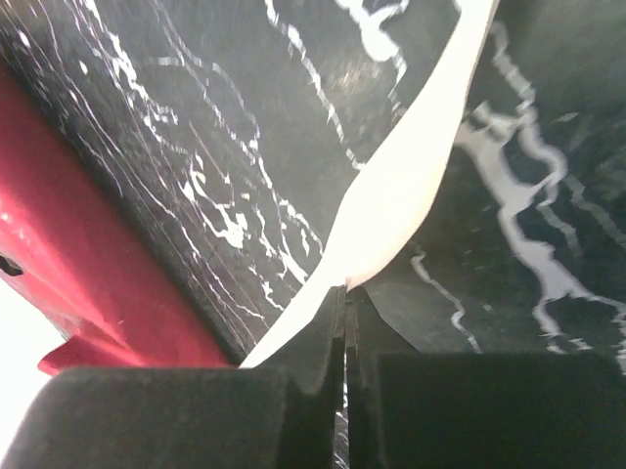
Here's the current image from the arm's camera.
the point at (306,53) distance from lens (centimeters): 12
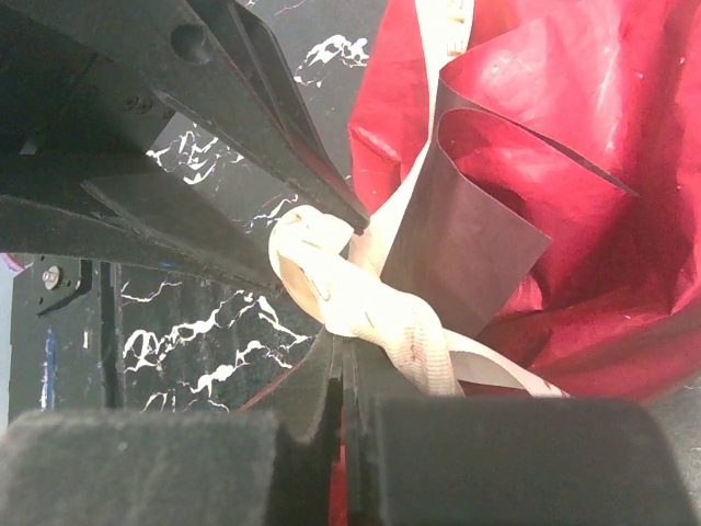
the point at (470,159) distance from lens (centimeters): 13
